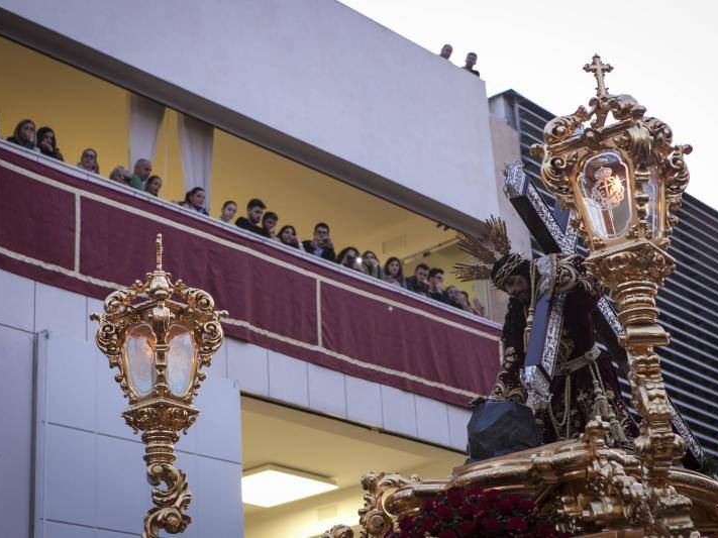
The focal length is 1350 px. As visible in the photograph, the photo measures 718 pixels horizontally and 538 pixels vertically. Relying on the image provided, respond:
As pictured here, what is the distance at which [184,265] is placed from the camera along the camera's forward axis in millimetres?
12728

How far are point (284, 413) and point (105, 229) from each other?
3021mm

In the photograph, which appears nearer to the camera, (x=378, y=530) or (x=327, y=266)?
(x=378, y=530)

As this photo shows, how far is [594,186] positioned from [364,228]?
12.4 metres

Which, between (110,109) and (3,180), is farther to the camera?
(110,109)

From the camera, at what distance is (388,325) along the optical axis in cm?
1469

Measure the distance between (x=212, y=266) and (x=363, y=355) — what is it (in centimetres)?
220

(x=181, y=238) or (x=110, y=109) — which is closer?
(x=181, y=238)

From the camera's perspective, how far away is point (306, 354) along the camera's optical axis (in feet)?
44.9

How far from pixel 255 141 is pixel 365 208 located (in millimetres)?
3503

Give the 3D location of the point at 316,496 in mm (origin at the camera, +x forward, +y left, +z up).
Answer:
(17660, 553, -2964)

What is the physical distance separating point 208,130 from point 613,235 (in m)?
8.85

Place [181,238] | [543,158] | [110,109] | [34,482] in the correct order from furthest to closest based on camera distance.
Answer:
[110,109]
[181,238]
[34,482]
[543,158]

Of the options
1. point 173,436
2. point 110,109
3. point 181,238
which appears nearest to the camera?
point 173,436

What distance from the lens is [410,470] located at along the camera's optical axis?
16.7 m

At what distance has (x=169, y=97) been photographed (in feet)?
44.8

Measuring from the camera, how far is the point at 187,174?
554 inches

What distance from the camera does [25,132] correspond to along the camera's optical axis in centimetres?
1188

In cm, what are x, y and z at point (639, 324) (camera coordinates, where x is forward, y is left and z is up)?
(583, -121, -24)

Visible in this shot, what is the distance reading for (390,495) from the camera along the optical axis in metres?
6.70

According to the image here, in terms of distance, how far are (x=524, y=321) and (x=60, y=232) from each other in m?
5.22

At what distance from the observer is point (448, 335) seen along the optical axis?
15.4 metres

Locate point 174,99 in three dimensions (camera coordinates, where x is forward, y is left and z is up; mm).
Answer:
(13714, 1871, 1717)
